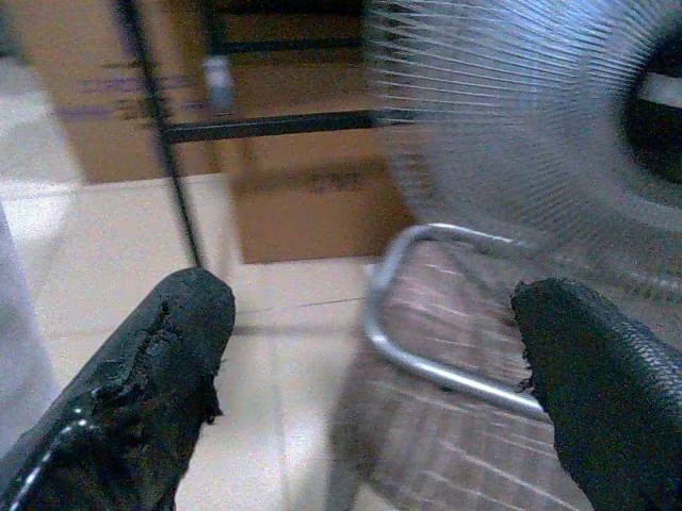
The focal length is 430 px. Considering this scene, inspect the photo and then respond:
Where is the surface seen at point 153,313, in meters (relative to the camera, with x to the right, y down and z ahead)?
(-0.032, 0.011, 0.075)

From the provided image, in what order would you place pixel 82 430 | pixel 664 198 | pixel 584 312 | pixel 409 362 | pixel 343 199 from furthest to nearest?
pixel 343 199 → pixel 409 362 → pixel 664 198 → pixel 584 312 → pixel 82 430

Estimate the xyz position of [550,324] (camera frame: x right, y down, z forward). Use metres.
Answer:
(0.043, 0.015, 0.089)

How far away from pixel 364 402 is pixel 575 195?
0.855 feet

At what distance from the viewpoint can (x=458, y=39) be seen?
303 millimetres

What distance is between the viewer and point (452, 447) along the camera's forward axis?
1.282 feet

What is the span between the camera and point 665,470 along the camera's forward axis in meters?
0.061

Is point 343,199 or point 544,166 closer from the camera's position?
point 544,166

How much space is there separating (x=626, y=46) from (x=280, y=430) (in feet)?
2.475

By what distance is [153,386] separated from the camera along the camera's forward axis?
2.58 inches

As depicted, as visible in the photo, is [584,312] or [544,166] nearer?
[584,312]

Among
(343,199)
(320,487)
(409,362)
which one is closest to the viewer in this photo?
(409,362)

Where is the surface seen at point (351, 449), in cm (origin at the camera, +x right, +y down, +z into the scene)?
(0.9, 19.0, 41.7)

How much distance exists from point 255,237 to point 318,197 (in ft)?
0.620

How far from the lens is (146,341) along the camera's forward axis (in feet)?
0.224

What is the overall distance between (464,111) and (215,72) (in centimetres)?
45.3

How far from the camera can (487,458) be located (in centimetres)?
38.3

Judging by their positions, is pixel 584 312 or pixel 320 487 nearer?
pixel 584 312

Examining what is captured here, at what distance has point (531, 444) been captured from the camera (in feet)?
1.272

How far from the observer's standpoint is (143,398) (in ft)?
0.209

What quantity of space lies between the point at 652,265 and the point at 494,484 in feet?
0.727

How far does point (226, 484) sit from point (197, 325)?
76.0 centimetres

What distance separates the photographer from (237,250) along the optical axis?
111.5 centimetres
